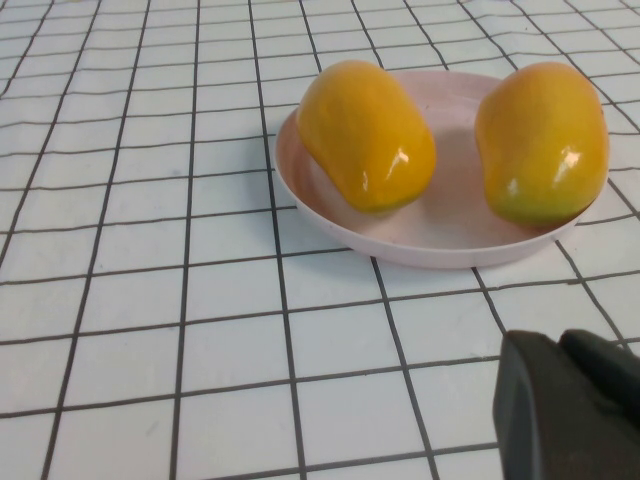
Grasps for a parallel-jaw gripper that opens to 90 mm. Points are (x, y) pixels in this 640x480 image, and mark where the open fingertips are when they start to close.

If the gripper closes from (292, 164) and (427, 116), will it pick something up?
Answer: Yes

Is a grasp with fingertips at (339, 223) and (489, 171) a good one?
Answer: No

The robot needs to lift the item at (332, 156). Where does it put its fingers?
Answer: [[290, 163], [433, 120]]

